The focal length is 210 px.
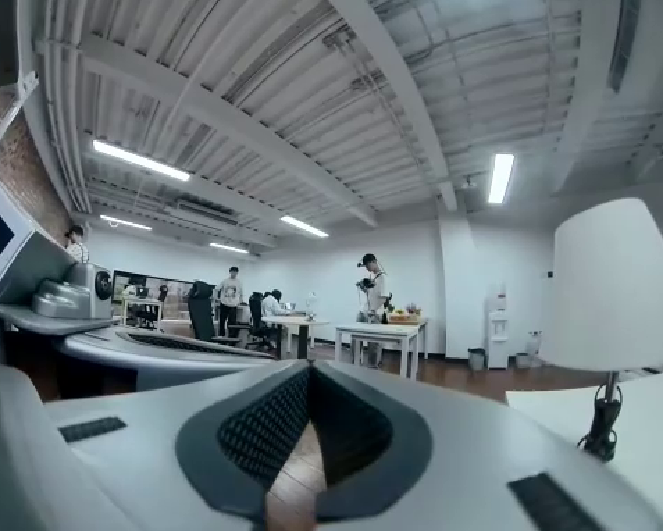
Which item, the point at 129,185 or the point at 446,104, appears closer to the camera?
the point at 446,104

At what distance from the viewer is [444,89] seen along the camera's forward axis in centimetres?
148.3

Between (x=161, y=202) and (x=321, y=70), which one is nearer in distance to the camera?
(x=321, y=70)

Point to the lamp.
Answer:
(612, 288)

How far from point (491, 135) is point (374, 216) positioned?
97.94 inches

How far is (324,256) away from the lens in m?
4.819

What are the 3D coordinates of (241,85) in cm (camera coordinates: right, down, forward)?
(-81.1, -167.9, 144.2)

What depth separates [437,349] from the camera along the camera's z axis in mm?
3318

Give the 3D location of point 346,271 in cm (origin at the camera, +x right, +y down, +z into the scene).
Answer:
(32.8, 13.6, 446.7)

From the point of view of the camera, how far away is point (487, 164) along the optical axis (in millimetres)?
2483

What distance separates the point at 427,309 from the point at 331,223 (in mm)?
2776

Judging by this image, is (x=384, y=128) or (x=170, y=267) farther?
(x=170, y=267)

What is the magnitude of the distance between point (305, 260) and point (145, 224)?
3836 millimetres

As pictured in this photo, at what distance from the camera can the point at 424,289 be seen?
3.594 meters

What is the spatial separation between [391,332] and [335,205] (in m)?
2.789

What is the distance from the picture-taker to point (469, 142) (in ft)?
6.971

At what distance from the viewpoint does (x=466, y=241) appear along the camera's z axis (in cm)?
313.5

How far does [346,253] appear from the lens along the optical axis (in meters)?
4.529
